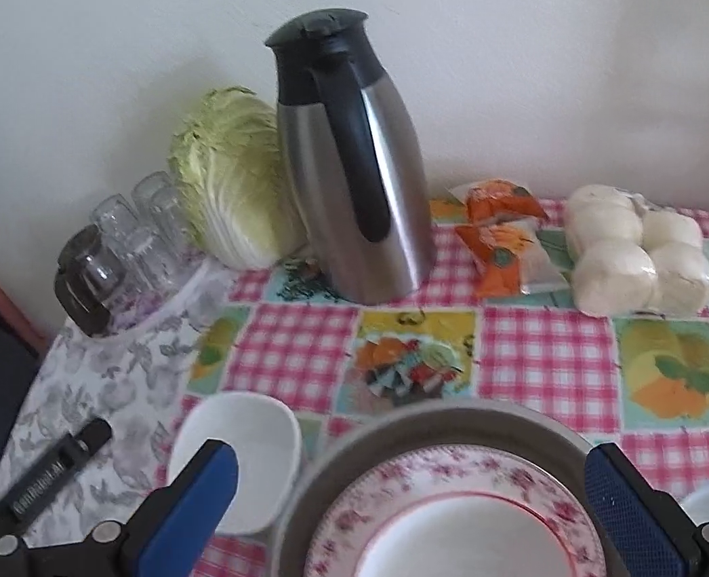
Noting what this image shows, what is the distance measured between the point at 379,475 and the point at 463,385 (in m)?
0.123

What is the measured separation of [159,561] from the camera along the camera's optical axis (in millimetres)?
66

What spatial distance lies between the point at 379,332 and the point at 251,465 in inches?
6.83

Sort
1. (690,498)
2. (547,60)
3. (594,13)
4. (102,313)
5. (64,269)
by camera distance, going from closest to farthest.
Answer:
(690,498)
(594,13)
(547,60)
(64,269)
(102,313)

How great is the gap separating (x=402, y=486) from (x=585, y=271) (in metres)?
0.233

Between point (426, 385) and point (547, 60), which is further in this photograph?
point (547, 60)

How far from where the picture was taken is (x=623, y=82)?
361mm

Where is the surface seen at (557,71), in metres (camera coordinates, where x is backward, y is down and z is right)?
(-0.381, -0.249, 0.217)

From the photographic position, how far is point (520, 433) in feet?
0.808

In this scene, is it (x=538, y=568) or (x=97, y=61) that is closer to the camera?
(x=538, y=568)

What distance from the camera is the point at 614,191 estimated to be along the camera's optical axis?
1.151 ft

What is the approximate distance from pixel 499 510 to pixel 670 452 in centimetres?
18.2

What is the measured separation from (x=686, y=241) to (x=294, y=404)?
39.6 centimetres

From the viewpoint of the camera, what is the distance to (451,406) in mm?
266

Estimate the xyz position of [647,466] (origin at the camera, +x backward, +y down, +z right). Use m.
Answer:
(-0.243, 0.136, 0.225)

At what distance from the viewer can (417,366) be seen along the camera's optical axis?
14.24 inches

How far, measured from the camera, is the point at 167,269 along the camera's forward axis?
500 millimetres

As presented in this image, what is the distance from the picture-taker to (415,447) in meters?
0.259

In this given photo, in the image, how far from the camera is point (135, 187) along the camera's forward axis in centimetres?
57.7

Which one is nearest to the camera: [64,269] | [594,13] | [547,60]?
[594,13]

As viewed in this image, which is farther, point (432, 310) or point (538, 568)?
point (432, 310)

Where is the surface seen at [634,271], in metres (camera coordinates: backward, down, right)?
(-0.292, -0.019, 0.232)

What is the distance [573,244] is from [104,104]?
2.249 feet
